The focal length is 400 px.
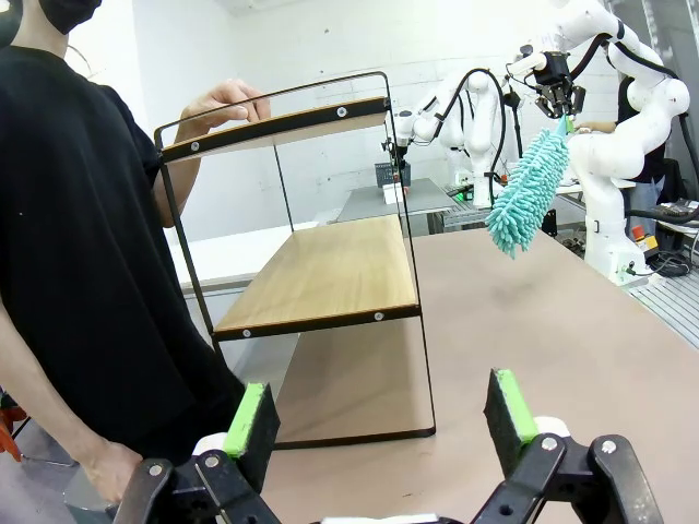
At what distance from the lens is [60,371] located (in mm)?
353

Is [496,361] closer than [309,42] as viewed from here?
Yes

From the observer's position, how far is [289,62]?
307.5 cm

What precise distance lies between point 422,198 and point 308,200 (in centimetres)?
152.5

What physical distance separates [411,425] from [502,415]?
33.2 centimetres

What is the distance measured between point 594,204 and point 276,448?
91.7 centimetres

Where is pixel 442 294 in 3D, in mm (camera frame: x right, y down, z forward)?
(173, 50, 737)

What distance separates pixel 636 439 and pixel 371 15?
11.569 feet

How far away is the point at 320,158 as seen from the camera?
3.364 m

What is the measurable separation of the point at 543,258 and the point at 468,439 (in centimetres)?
56.5

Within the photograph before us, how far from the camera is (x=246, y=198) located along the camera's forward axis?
2790 millimetres

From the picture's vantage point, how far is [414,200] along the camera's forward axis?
6.939ft

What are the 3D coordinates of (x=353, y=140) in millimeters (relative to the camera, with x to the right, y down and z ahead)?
(16, -1109, 3319)

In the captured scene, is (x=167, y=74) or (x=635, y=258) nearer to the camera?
(x=635, y=258)

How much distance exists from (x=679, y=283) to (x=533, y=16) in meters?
3.259

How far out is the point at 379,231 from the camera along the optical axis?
1.993 ft

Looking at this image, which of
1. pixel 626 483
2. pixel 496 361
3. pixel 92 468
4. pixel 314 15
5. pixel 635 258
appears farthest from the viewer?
pixel 314 15

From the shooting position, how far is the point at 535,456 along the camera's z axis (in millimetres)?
84

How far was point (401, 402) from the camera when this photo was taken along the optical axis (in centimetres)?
46.2

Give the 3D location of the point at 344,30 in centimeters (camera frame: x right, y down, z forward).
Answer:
(-6.0, -204.3, 297.8)

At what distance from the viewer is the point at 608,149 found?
788 mm

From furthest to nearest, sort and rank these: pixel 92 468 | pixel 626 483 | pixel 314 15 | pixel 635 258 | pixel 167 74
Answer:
pixel 314 15 > pixel 167 74 > pixel 635 258 > pixel 92 468 > pixel 626 483
